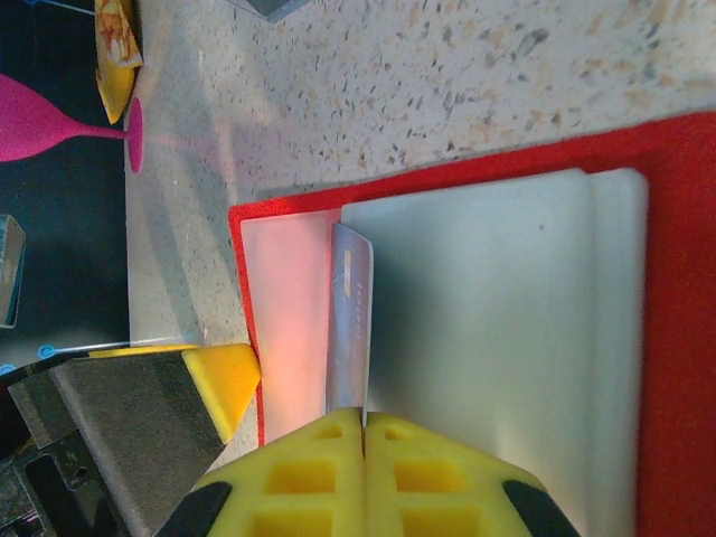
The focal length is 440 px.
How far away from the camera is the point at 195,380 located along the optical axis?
14.4 cm

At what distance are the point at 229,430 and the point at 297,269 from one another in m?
0.059

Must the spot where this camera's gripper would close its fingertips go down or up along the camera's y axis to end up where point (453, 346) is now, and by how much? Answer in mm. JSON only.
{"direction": "up", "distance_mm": 20}

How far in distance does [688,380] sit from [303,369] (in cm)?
11.1

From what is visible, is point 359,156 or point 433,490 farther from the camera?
point 359,156

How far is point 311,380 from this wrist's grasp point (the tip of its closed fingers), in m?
0.054

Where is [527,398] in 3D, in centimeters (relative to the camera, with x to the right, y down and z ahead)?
(2.9, 2.2, 7.6)

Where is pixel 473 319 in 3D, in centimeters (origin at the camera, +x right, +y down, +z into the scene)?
(2.2, 0.9, 8.5)

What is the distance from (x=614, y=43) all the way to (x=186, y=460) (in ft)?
0.497

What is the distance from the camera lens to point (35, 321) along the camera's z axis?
1.763 feet

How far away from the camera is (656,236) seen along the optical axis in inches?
2.40

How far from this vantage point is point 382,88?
0.370ft

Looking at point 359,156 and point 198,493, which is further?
point 359,156

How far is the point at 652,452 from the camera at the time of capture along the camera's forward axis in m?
0.062

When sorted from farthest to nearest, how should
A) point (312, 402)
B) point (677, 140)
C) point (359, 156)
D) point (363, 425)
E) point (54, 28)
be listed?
point (54, 28), point (312, 402), point (359, 156), point (363, 425), point (677, 140)

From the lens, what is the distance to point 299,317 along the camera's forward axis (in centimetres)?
14.6

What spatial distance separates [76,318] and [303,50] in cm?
55.6

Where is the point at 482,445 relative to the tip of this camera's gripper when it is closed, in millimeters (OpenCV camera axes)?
(22, -1, -9)

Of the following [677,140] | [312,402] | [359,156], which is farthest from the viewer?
[312,402]

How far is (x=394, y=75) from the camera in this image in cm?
10.9

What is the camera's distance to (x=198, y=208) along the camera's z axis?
0.854ft

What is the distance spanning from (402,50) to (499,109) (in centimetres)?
3.6

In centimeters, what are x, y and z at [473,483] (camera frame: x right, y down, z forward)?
(1.7, 3.1, 6.3)

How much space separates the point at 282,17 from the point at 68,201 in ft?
1.709

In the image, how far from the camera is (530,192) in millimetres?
75

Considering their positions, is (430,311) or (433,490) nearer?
(433,490)

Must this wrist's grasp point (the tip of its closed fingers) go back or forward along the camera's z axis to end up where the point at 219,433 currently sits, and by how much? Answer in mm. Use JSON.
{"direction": "forward", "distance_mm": 53}
